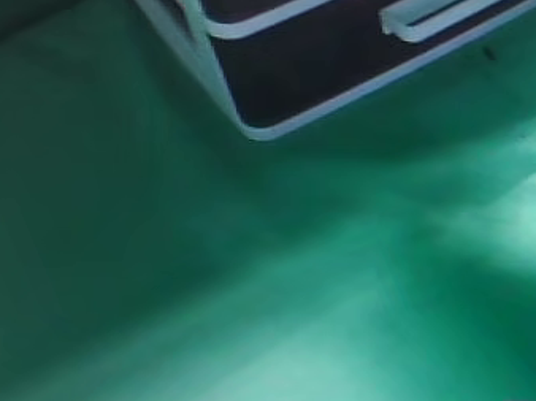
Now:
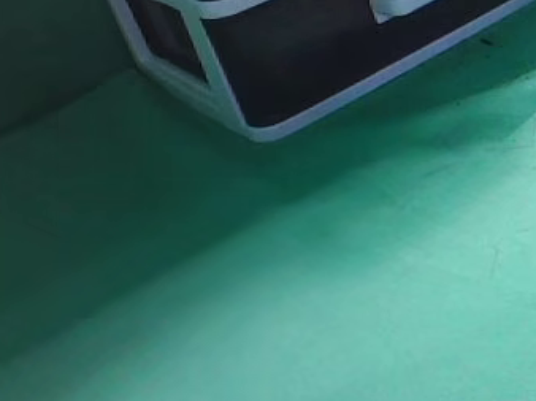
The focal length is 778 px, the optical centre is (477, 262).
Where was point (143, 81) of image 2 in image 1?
[126, 4]
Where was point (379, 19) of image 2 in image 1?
[386, 31]
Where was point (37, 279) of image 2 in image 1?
[22, 275]
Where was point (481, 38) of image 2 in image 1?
[485, 48]
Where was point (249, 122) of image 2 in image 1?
[245, 122]
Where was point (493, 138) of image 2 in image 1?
[479, 202]
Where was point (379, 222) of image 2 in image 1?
[360, 287]
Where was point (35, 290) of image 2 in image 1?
[21, 289]
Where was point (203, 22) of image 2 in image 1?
[208, 36]
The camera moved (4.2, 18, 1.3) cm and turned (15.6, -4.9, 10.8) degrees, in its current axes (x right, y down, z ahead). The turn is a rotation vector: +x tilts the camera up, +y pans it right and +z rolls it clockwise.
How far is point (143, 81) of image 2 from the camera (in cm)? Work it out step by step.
In image 1: (126, 4)
Lens distortion: small
With the camera's turn undone = (126, 4) rotated by (-15.6, 4.9, -10.8) degrees = (195, 287)
Disparity in y = 287 - 81 = 206 px
Pixels from centre = 287 - 262 = 25 px
Depth = (focal length * move down - pixels from centre * move ahead) / disparity = (778 * 18 - 25 * 1.3) / 206 = (14004 - 32.5) / 206 = 13971.5 / 206 = 67.8 cm
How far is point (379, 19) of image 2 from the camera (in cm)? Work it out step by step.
In image 1: (386, 31)
Lens distortion: small
With the camera's turn undone = (386, 31) rotated by (-15.6, 4.9, -10.8) degrees = (435, 263)
Disparity in y = 263 - 19 = 244 px
Pixels from centre = 263 - 262 = 1 px
Depth = (focal length * move down - pixels from centre * move ahead) / disparity = (778 * 18 - 1 * 1.3) / 244 = (14004 - 1.3) / 244 = 14002.7 / 244 = 57.4 cm
